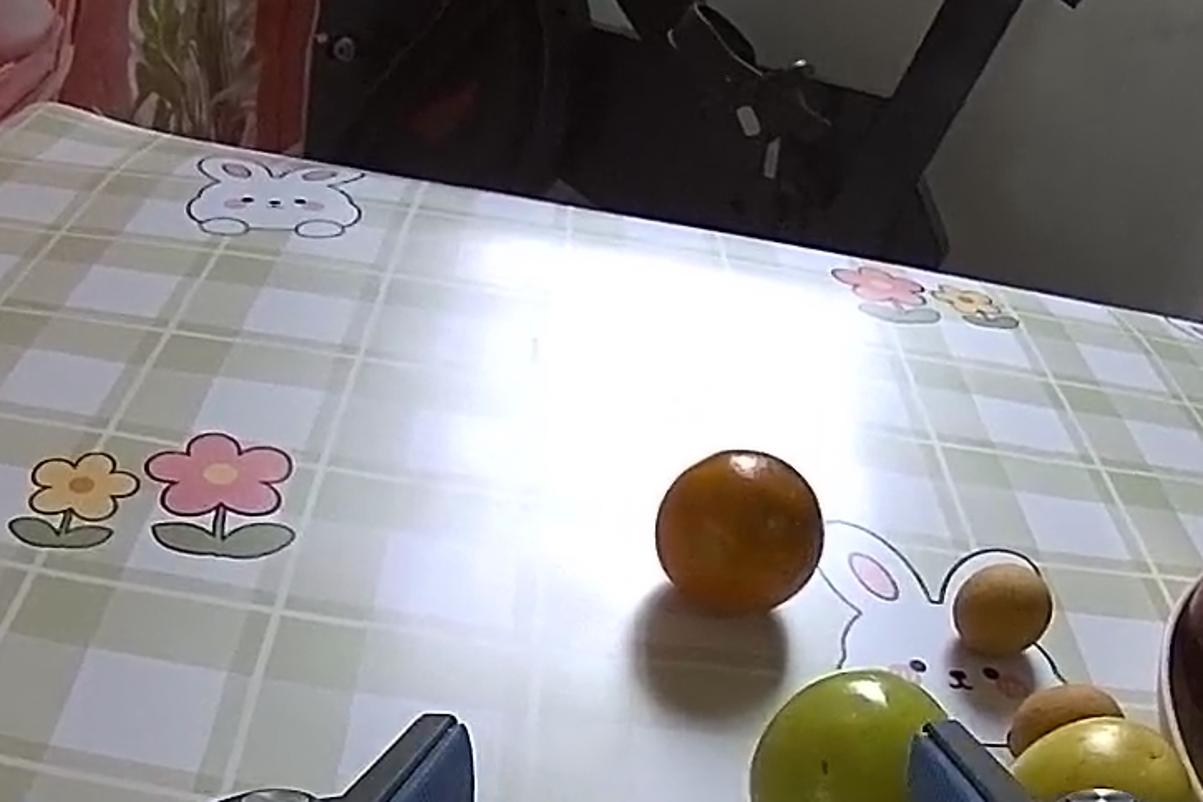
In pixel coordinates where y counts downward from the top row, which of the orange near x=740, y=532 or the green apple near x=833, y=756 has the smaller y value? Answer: the orange
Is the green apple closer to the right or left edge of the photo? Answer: right
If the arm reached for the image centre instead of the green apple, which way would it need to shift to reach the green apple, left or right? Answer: right
